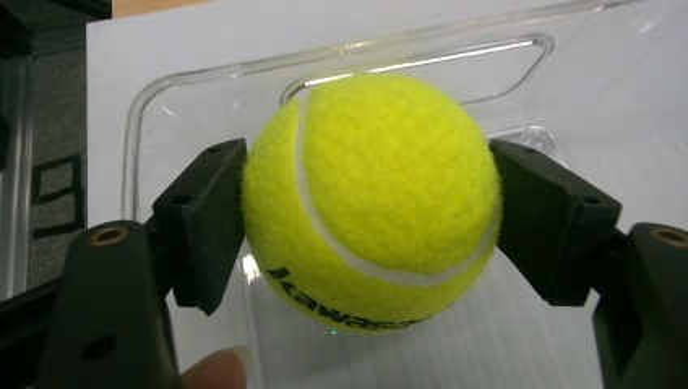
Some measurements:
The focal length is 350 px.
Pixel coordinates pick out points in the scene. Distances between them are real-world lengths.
distance from the spot at (31, 268) to the spot at (588, 141)? Tell me briefly.
Straight line: 106.6 cm.
Work out which of the spot at (31, 268) and the spot at (440, 36) is closer to the camera. Tell me briefly.
The spot at (440, 36) sits closer.
What is the depth value of the spot at (584, 76)? Tell me briefly.
It's roughly 17.4 cm from the lens.
